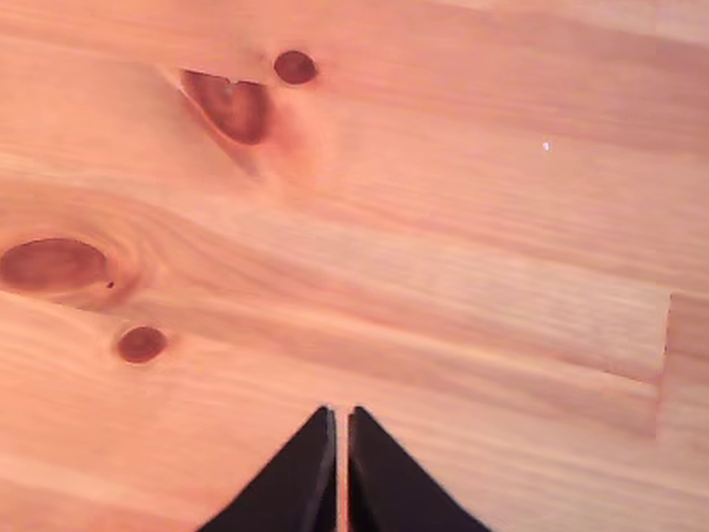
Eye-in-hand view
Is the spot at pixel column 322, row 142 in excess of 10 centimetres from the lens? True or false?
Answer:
true
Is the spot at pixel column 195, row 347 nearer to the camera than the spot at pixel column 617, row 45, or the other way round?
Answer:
the spot at pixel column 195, row 347
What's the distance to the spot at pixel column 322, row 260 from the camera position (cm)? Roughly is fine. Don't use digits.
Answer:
twenty-five centimetres
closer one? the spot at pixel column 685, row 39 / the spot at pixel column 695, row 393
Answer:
the spot at pixel column 695, row 393
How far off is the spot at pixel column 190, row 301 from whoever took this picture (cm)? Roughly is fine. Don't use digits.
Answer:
twenty-four centimetres
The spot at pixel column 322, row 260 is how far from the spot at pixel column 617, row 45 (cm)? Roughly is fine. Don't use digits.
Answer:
thirteen centimetres
